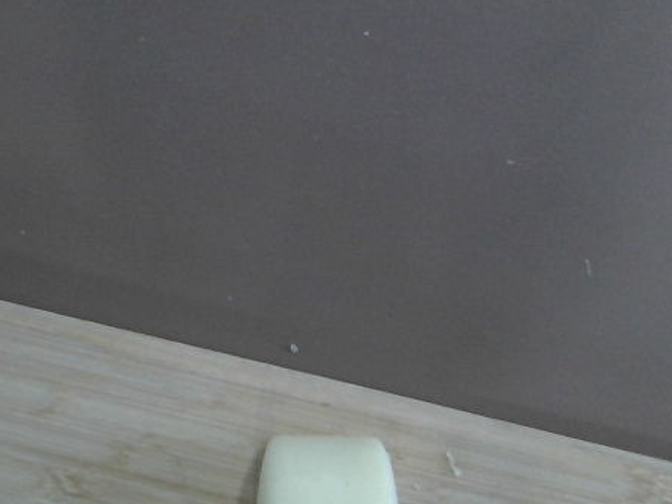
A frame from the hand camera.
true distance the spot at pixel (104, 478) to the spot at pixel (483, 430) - 11.3 cm
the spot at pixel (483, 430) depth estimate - 21.0 cm
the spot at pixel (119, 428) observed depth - 19.9 cm
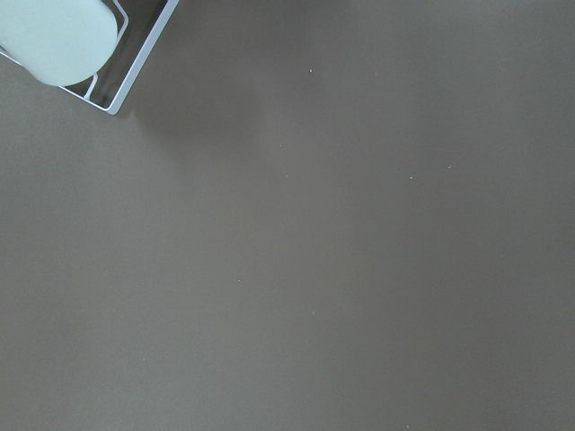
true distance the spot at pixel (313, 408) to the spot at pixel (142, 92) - 33.0 cm
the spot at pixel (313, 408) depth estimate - 37.6 cm
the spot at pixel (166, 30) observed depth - 39.4 cm
